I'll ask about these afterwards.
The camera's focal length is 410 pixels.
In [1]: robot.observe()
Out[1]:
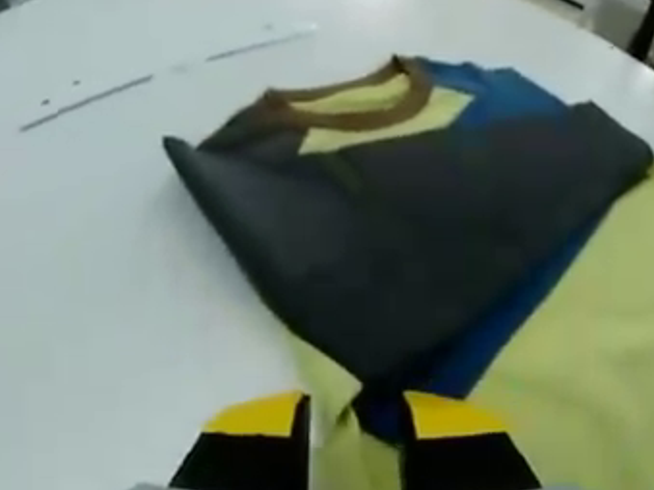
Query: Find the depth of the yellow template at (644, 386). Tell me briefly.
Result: Estimated at 0.148m.
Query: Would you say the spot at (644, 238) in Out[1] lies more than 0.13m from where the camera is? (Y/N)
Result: Y
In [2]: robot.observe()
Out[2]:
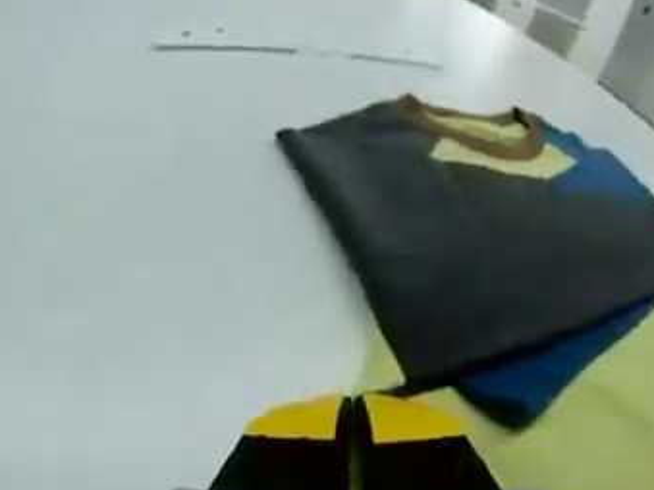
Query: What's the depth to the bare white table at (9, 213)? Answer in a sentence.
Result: It's 0.150m away.
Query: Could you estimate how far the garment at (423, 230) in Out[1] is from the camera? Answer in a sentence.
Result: It's 0.199m away.
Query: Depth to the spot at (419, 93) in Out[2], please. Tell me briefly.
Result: Estimated at 0.325m.
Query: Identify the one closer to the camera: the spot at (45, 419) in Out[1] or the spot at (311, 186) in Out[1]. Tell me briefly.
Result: the spot at (45, 419) in Out[1]
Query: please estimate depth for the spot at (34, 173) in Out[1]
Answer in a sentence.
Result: It's 0.229m away.
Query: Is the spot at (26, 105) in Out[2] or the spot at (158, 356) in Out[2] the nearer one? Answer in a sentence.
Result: It's the spot at (158, 356) in Out[2].
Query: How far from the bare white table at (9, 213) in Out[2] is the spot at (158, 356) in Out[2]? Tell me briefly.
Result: Estimated: 0.108m.
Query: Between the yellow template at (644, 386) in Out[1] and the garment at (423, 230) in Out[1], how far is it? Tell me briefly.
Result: Roughly 0.143m.
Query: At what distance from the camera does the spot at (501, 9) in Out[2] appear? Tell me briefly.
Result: Roughly 2.380m.
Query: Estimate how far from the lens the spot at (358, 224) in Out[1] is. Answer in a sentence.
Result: I'd say 0.199m.
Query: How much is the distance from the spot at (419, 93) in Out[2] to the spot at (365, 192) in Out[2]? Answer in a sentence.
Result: That's roughly 0.173m.
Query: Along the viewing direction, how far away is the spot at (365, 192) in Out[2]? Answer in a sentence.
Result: Its depth is about 0.198m.
